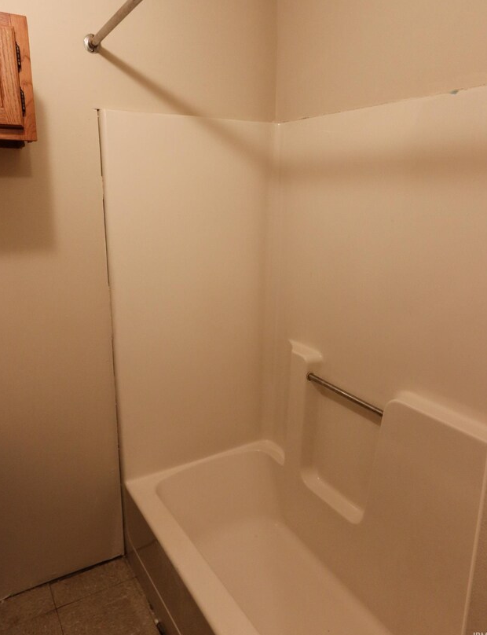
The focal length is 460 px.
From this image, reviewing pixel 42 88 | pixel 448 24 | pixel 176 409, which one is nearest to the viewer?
pixel 448 24

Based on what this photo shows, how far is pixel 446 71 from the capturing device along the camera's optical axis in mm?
1167

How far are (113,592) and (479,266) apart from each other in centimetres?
170

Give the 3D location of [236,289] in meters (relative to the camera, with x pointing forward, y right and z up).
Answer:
(1.88, -0.03, 0.11)

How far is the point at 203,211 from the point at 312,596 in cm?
143

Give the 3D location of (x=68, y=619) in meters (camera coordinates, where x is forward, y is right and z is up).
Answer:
(1.62, -0.61, -1.06)

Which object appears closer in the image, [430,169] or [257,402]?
[430,169]

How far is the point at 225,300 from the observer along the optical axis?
1865mm

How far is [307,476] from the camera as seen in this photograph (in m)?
1.80

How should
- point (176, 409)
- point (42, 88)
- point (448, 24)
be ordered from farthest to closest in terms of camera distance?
point (176, 409), point (42, 88), point (448, 24)

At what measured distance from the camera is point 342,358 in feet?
5.28

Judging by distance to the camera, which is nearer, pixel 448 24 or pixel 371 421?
pixel 448 24

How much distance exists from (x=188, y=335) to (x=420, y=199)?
0.98m

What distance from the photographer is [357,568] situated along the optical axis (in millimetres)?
1543

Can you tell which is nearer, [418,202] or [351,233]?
[418,202]

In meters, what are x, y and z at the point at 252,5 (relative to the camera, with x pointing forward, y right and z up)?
(1.69, 0.03, 1.16)

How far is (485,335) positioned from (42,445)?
4.85 feet

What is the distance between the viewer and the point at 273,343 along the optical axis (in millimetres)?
1995

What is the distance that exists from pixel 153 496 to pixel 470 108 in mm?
1600

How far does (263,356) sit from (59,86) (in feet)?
4.14

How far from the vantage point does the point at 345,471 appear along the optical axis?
164 cm

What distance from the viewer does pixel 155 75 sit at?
1.57 meters

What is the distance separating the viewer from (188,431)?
190 cm
